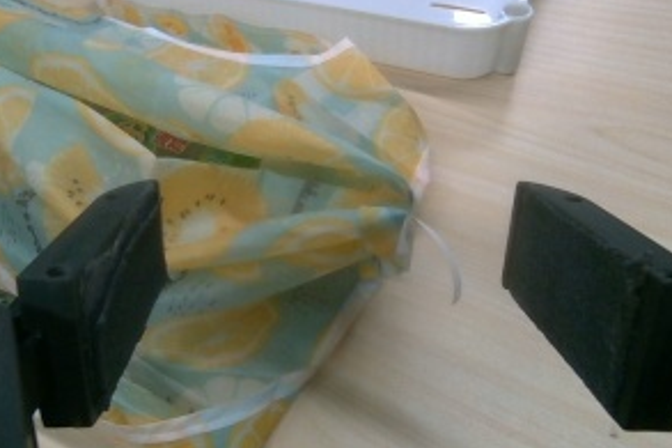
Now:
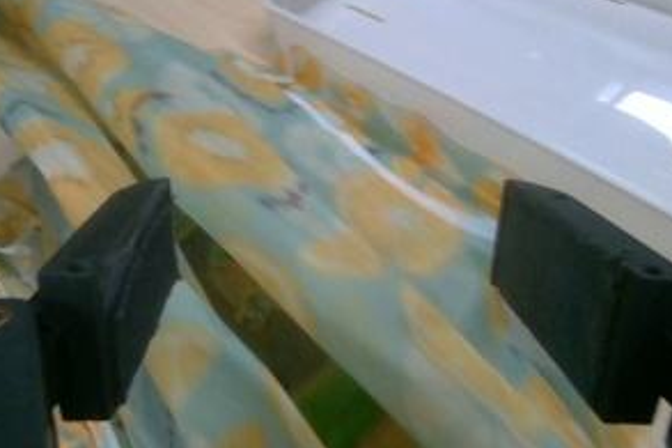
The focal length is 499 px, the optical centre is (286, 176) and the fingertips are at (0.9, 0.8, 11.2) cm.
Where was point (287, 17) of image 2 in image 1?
out of view
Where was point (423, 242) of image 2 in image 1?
[217, 75]
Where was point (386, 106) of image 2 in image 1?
[194, 19]
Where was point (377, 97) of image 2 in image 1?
[184, 15]
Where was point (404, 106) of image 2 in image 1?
[208, 13]
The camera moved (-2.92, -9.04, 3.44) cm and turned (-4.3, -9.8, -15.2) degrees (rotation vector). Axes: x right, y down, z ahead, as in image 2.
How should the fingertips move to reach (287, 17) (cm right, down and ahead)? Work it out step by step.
Same point in image 1: out of view, so can't triangulate
Estimated depth ≈ 31.5 cm
Right of the camera = (x - centre x) · depth / focal length = (287 - 286) · 31.5 / 499 = 0.1 cm
Down from the camera = (y - centre y) · depth / focal length = (17 - 176) · 31.5 / 499 = -10.0 cm
From the fingertips = (right, down, depth) - fingertips = (0.1, -10.0, 31.5) - (0.9, 0.8, 11.2) = (-0.8, -10.8, 20.3) cm
If I closed now, would that point be between the fingertips? no
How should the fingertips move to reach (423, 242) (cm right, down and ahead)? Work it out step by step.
Same point in image 1: (217, 75)
Lens distortion: small
Corrected for the turn = (217, 75) rotated by (4.3, 9.8, 15.2) degrees = (336, 33)
Disparity in y = 33 - 242 = -209 px
Pixels from centre = 33 - 176 = -143 px
Depth = (focal length · move down - pixels from centre · move ahead) / disparity = (499 · (-9.04) - (-143) · 3.44) / (-209) = (-4510.96 - (-491.92)) / (-209) = -4019.04 / (-209) = 19.2 cm
Right of the camera = (x - centre x) · depth / focal length = (423 - 286) · 19.2 / 499 = 5.3 cm
Down from the camera = (y - centre y) · depth / focal length = (242 - 176) · 19.2 / 499 = 2.5 cm
From the fingertips = (right, down, depth) - fingertips = (5.3, 2.5, 19.2) - (0.9, 0.8, 11.2) = (4.4, 1.7, 8.0) cm
If I closed now, would that point be between the fingertips? no
